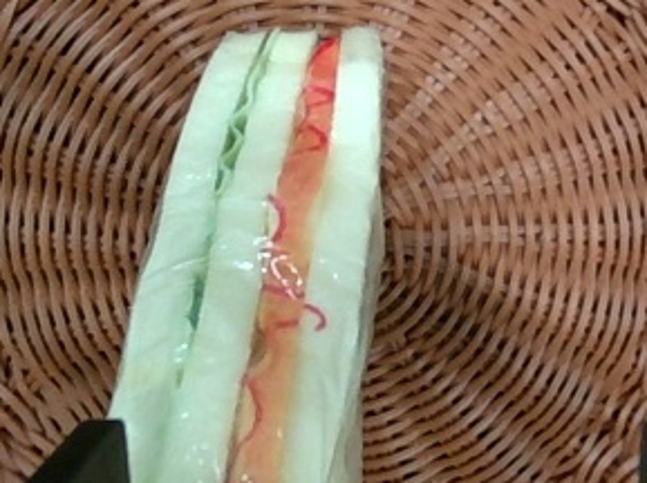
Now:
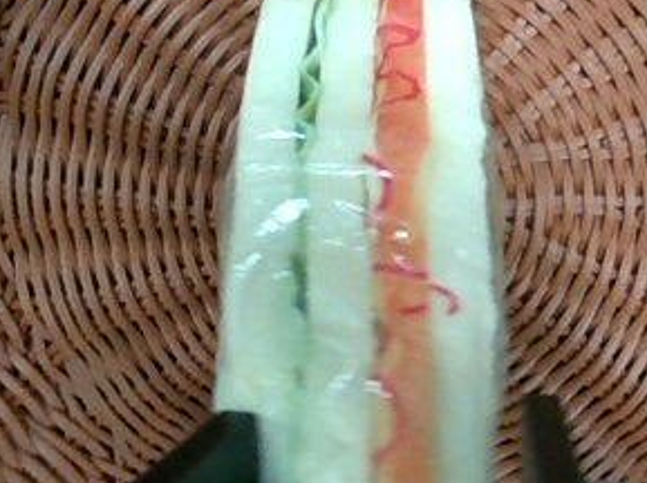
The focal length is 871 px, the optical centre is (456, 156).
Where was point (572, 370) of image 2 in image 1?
[488, 378]
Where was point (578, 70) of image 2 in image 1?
[480, 119]
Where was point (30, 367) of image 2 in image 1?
[10, 394]
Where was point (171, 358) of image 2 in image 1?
hidden
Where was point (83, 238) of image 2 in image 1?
[55, 277]
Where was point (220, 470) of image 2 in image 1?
on the gripper
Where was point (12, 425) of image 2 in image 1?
out of view
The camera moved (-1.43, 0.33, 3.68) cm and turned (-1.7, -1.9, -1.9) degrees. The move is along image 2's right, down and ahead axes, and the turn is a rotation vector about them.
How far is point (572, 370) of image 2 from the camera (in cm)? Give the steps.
Match in image 1: (488, 378)
Lens distortion: small
Corrected for the turn = (488, 378) rotated by (1.7, 1.9, 1.9) degrees = (510, 352)
Parallax in x = 510 - 572 = -62 px
Pixels from centre = 510 - 456 = 54 px
Depth = (focal length * move right - pixels from centre * move ahead) / parallax = (871 * (-1.43) - 54 * 3.68) / (-62) = (-1245.53 - 198.72) / (-62) = -1444.25 / (-62) = 23.3 cm
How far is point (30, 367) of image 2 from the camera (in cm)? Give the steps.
Match in image 1: (10, 394)
Lens distortion: small
Corrected for the turn = (10, 394) rotated by (1.7, 1.9, 1.9) degrees = (42, 349)
Parallax in y = 349 - 367 = -18 px
Pixels from centre = 349 - 156 = 193 px
Depth = (focal length * move down - pixels from centre * move ahead) / parallax = (871 * 0.33 - 193 * 3.68) / (-18) = (287.43 - 710.24) / (-18) = -422.81 / (-18) = 23.5 cm
